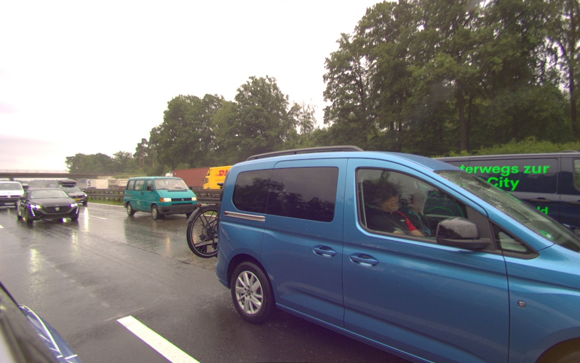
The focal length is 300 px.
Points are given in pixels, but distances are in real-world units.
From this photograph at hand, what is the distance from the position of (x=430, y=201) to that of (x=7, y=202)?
2752 cm

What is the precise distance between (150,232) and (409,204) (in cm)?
1309

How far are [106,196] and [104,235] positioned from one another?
70.7 ft

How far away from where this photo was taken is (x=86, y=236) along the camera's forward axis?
906 centimetres

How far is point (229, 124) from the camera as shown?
64.8 m

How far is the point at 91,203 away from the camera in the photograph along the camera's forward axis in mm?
28466

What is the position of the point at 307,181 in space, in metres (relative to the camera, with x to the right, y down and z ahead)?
(0.21, 0.01, 2.83)

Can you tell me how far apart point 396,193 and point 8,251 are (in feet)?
28.7

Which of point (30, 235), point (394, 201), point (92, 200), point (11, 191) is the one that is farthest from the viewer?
point (92, 200)

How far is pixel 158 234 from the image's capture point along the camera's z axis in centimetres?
1293

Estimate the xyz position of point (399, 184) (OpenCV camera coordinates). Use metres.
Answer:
(0.86, 0.03, 2.28)

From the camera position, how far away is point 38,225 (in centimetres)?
1178

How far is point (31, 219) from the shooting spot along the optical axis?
12433mm

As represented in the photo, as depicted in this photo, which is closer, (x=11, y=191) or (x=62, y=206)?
(x=62, y=206)

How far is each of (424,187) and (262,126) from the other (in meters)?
64.3

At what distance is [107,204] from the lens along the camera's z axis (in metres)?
26.0

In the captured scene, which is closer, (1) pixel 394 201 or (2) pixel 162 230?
(1) pixel 394 201

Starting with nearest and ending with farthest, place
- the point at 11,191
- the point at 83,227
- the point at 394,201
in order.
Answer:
the point at 394,201 < the point at 83,227 < the point at 11,191

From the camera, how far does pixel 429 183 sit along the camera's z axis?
211cm

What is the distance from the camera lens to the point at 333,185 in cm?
278

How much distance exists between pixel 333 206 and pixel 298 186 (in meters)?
0.37

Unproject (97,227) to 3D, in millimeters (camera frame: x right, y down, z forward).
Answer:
(-6854, 1642, 10985)

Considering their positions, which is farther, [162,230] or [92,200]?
[92,200]
